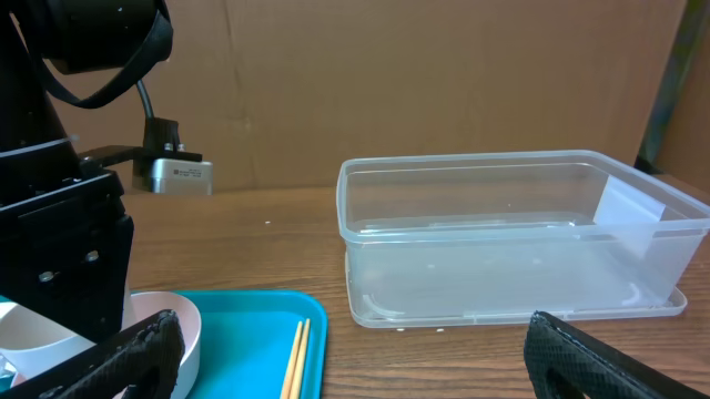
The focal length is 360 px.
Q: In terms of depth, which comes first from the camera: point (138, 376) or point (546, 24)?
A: Point (138, 376)
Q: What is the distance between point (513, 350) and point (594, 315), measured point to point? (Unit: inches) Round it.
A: 4 in
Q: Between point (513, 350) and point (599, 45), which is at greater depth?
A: Point (599, 45)
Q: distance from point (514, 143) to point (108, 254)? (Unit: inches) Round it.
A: 23 in
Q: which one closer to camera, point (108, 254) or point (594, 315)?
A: Point (108, 254)
